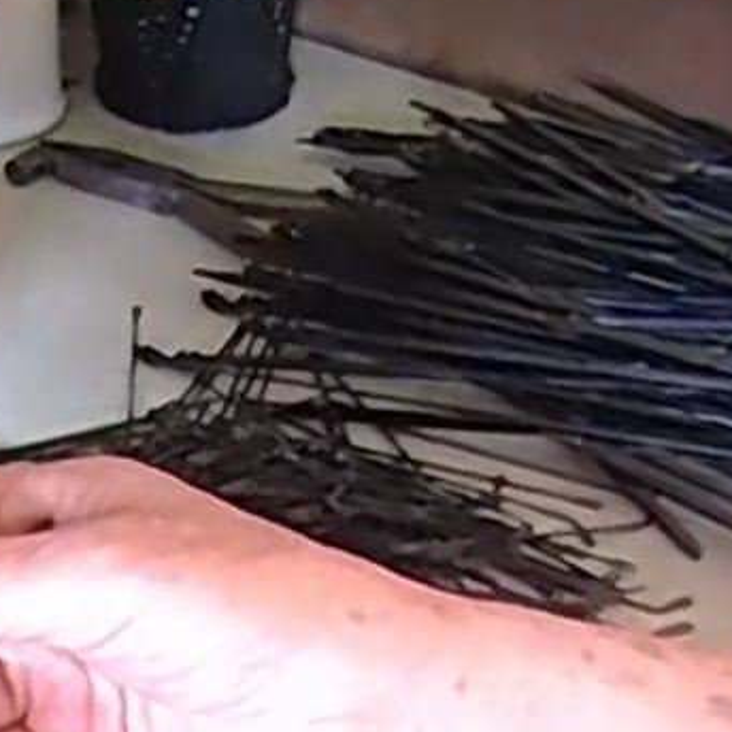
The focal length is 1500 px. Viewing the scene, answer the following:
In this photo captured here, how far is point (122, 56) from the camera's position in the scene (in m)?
0.62

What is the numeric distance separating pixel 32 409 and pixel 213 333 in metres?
0.07

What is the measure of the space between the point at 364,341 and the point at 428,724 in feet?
0.72

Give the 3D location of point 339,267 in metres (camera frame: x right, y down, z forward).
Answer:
(-0.009, -0.034, 0.516)

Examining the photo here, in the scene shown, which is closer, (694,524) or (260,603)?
(260,603)

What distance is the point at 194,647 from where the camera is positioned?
27.3cm

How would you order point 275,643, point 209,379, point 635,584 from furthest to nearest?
point 209,379
point 635,584
point 275,643

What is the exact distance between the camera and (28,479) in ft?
1.02

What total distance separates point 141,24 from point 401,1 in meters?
0.14

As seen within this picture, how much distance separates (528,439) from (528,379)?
2.0 centimetres

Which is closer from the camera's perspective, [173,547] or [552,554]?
[173,547]

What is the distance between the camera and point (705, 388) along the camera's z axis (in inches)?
17.82

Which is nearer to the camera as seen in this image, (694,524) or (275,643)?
(275,643)

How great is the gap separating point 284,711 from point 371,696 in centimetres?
1.6

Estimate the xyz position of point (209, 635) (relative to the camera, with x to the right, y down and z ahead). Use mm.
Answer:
(-28, 48, 273)

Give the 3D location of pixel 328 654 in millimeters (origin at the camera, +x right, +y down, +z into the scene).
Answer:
(-7, 52, 275)

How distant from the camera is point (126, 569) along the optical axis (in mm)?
272

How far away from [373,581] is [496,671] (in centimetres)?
2.8

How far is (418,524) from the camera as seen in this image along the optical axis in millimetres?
426

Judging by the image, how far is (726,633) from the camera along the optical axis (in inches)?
16.16

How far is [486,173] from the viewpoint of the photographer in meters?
0.55

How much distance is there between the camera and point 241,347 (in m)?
0.49

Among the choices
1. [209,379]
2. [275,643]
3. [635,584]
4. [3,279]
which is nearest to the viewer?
[275,643]
